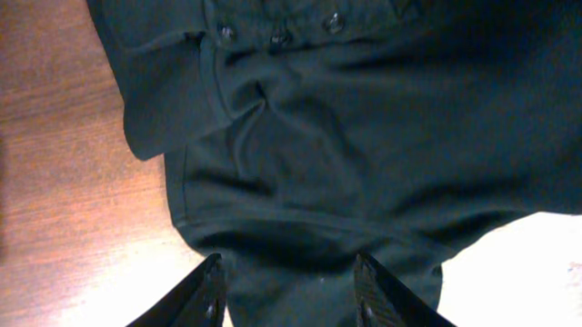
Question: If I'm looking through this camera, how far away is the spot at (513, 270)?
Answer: Estimated at 21.3 cm.

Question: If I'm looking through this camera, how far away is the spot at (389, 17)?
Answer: Estimated at 18.6 cm.

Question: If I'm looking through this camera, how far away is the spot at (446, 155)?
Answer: Estimated at 20.5 cm.

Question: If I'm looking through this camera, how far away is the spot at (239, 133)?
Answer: Estimated at 20.2 cm.

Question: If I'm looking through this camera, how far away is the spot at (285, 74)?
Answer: Estimated at 19.1 cm.

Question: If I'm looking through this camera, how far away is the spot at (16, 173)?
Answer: Estimated at 21.8 cm.

